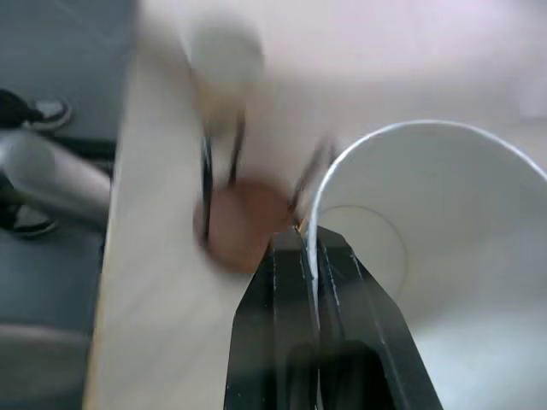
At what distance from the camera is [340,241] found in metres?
0.077

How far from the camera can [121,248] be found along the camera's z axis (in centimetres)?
28.0

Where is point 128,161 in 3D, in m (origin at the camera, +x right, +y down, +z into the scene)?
(-0.131, -0.042, 0.312)

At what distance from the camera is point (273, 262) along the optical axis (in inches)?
2.78

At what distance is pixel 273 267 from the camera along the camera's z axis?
0.228 ft

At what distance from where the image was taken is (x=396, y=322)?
0.201 ft

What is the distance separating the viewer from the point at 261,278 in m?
0.068

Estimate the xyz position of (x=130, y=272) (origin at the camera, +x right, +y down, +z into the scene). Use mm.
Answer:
(-114, 54, 274)

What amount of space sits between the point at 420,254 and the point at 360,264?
0.082 meters

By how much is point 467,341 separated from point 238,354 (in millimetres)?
94

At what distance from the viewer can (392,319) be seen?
6.2 centimetres

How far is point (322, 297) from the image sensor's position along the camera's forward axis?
0.221ft

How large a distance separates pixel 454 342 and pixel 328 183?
7.9 centimetres

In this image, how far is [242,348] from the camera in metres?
0.058

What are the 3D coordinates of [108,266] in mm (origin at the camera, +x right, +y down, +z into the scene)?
(-132, 49, 274)

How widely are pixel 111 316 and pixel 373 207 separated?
0.222m

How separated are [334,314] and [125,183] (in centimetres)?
28.2

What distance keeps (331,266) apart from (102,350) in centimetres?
24.7
